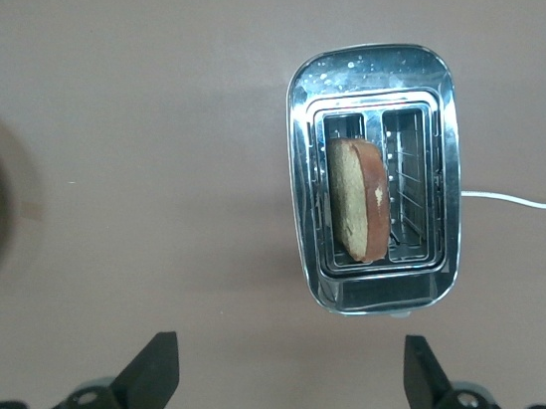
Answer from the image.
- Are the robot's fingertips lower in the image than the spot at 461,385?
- No.
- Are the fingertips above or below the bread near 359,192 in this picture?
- Below.
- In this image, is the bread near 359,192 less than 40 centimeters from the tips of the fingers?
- Yes.
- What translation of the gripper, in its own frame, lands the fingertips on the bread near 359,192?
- 4.4 centimeters right, 5.1 centimeters up and 15.6 centimeters forward.
